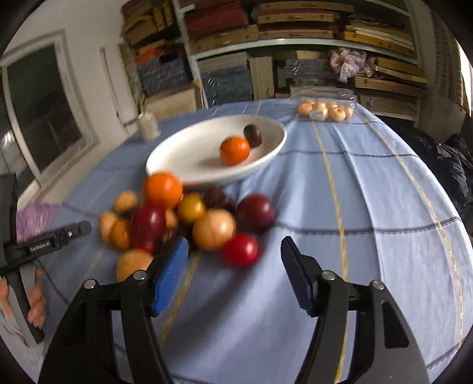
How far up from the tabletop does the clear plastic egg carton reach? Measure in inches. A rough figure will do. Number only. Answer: 3
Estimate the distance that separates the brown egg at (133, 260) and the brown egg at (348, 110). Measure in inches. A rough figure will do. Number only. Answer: 21
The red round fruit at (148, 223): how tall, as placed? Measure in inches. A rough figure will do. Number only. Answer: 2
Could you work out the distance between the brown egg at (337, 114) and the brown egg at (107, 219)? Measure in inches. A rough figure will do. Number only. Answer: 20
